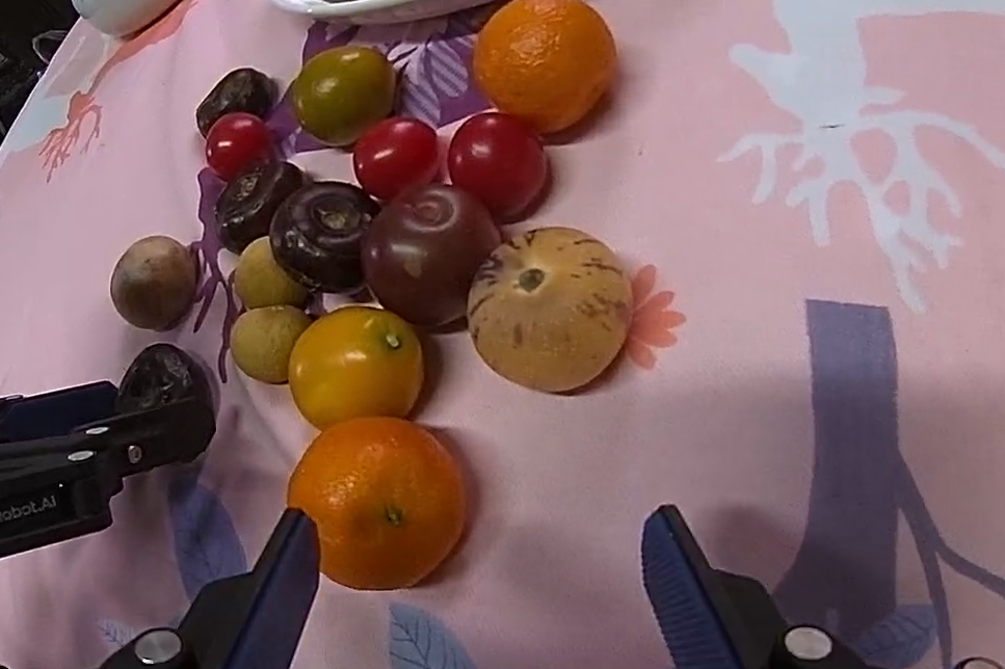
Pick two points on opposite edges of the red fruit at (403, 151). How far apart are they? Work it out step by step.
True size ≈ 3.0 cm
Edge pixels: (354, 173), (436, 138)
Size in the image = √((436 - 354)² + (173 - 138)²) = 89 px
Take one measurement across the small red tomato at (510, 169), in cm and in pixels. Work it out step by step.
True size ≈ 3.1 cm
Edge pixels: (460, 128), (540, 193)
Size in the image = √((540 - 460)² + (193 - 128)²) = 103 px
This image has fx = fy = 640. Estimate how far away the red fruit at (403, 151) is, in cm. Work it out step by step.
Distance from the camera = focal length · true size / size in the image = 640 · 3.0 / 89 = 21.6 cm
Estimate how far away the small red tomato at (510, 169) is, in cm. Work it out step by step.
Distance from the camera = focal length · true size / size in the image = 640 · 3.1 / 103 = 19.3 cm
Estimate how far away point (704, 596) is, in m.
0.09
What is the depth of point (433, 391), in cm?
19.0
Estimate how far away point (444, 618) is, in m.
0.16
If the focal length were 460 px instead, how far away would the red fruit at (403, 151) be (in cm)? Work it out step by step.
Distance from the camera = focal length · true size / size in the image = 460 · 3.0 / 89 = 15.5 cm
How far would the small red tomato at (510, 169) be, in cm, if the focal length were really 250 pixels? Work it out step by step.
Distance from the camera = focal length · true size / size in the image = 250 · 3.1 / 103 = 7.5 cm
